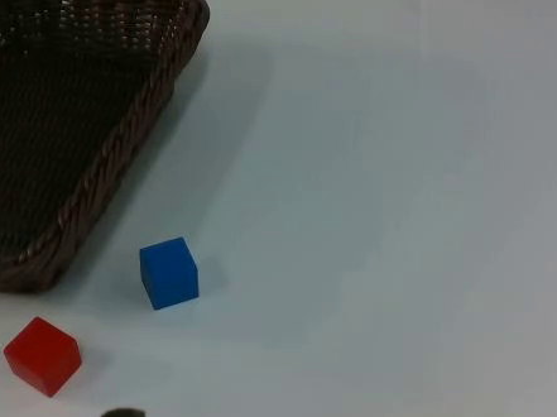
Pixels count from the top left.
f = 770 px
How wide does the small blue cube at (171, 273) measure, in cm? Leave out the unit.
3.7

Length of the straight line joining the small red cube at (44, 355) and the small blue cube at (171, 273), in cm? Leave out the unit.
8.9

